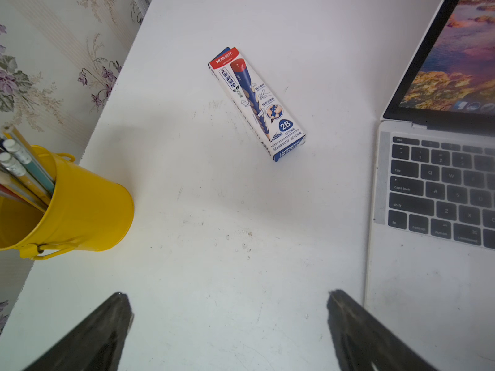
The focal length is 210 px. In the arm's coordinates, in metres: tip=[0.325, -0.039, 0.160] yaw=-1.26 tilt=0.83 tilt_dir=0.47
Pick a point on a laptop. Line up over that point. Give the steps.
Laptop: pixel (448, 287)
Going straight down, the gripper lands at: (253, 277)
Error right in the picture ≈ 0.184 m
Error up in the picture ≈ -0.007 m
Picture right, in the arm's axes = (cos(yaw), sin(yaw)) = (cos(-1.26), sin(-1.26)) = (0.306, -0.952)
Picture up, in the arm's axes = (-sin(yaw), cos(yaw)) = (0.952, 0.306)
Move = error right × picture right + error up × picture up = 0.184 × (0.306, -0.952) + (-0.007) × (0.952, 0.306) = (0.050, -0.177) m
Target = tip + move = (0.325, -0.039) + (0.050, -0.177) = (0.375, -0.216) m
Length of the move = √(0.050² + (-0.177)²) = 0.184 m
Already lined up (within 0.02 m)? 0.184 ≥ 0.02, so no
